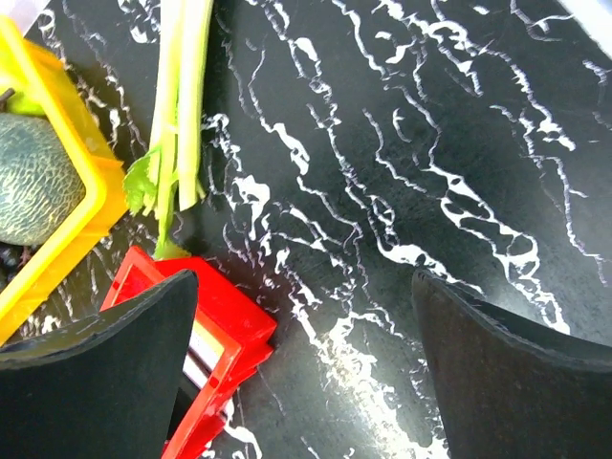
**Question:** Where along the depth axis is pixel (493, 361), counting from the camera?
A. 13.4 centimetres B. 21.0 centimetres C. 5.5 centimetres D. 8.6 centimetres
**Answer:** D

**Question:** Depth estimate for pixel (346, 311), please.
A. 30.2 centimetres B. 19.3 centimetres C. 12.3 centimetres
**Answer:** A

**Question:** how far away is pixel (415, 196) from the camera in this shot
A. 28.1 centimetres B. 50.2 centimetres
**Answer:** A

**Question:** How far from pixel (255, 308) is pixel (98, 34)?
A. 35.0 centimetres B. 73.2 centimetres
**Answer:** A

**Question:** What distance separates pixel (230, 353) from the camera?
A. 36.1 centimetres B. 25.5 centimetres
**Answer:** B

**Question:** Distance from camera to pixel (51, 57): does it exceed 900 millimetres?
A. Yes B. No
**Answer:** B

